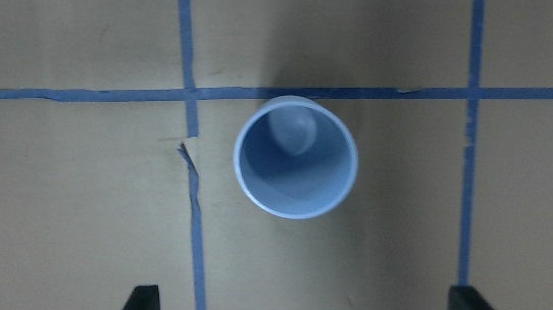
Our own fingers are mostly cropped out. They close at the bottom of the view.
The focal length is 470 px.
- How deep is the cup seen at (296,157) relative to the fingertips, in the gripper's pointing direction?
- 23.1 centimeters
